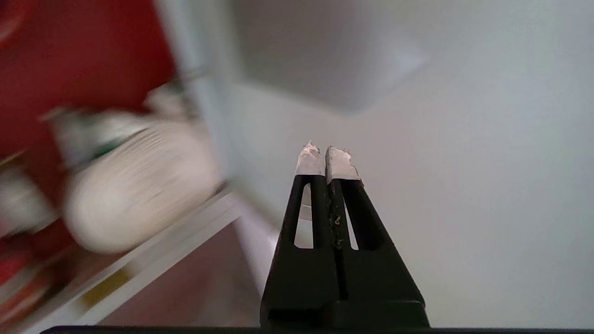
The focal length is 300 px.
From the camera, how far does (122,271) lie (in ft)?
1.739

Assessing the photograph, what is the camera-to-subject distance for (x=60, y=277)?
520mm

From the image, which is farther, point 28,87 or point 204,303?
point 204,303

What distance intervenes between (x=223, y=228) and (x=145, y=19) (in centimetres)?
45.3

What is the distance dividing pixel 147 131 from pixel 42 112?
0.173 metres

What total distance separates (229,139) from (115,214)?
0.241m

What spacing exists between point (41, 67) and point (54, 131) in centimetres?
10.8

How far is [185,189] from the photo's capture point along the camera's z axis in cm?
61.5

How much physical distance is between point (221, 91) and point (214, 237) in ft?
1.097

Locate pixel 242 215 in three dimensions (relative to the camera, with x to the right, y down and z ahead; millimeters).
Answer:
(-131, 109, 707)

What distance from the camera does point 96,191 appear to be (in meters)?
0.501

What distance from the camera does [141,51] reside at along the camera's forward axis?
58.5cm

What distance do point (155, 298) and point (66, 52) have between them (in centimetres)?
48.1

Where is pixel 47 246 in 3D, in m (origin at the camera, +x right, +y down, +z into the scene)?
(-0.484, 0.150, 0.571)

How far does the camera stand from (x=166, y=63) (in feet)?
2.056

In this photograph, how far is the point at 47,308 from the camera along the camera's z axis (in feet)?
1.535

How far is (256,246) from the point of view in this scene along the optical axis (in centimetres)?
78.1

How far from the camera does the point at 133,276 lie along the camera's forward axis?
0.549 metres

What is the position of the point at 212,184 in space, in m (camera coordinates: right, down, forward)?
(-0.186, 0.034, 0.649)
